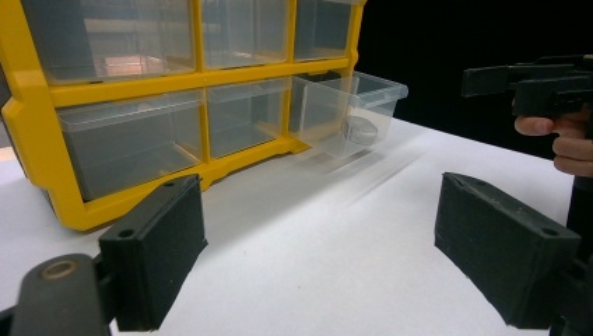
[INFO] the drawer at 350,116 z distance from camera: 0.333 m.
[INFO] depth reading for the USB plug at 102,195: Not found.
